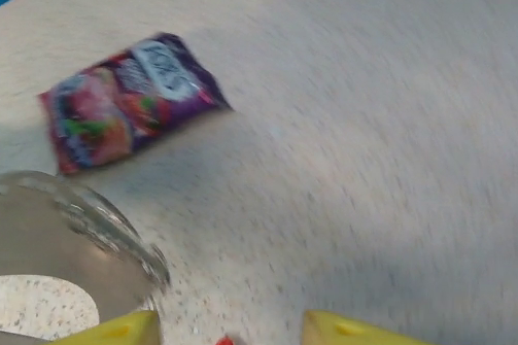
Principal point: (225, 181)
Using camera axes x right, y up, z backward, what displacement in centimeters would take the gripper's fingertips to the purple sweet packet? (-8.5, 10.8, -26.8)
